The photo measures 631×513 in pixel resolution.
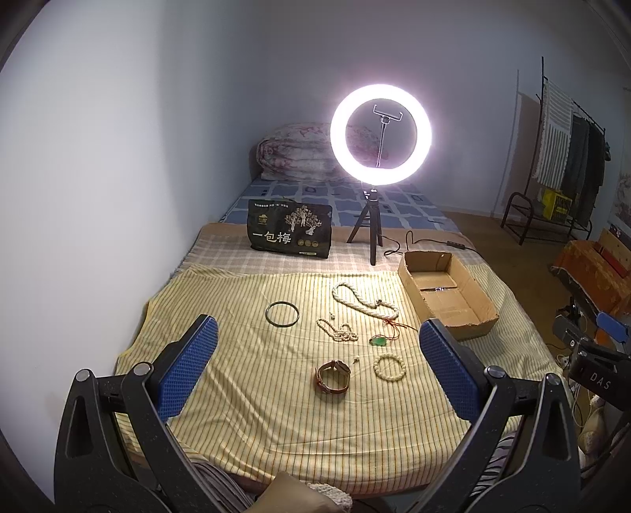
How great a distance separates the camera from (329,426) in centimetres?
29.8

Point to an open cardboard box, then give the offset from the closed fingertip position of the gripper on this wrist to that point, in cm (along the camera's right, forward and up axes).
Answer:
(448, 294), offset (33.8, 41.7, -8.0)

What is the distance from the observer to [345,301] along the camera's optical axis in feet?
1.745

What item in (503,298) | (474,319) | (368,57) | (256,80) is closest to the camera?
(474,319)

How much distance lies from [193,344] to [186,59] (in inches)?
29.48

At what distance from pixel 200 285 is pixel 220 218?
46.1 centimetres

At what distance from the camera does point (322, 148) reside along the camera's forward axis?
1279 mm

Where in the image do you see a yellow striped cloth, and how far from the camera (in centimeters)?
(245,375), 36.5 centimeters

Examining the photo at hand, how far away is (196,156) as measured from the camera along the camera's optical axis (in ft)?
2.184

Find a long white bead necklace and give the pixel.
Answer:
(363, 302)

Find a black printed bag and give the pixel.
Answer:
(290, 233)

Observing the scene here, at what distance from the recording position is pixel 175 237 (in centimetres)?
59.7

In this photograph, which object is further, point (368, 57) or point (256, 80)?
point (368, 57)

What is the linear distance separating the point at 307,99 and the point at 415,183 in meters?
1.125

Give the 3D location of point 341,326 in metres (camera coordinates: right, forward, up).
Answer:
(0.052, 0.475, -0.155)

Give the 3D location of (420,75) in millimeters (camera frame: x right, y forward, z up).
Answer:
(813, 1402, 1348)

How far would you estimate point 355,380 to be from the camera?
37.0 cm

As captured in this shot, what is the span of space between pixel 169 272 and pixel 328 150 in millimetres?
1053

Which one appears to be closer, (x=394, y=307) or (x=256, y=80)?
(x=394, y=307)

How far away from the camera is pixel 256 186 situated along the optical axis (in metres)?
1.276

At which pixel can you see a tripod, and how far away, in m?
(374, 220), 0.657 m

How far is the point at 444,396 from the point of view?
12.80 inches

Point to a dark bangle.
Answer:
(282, 314)
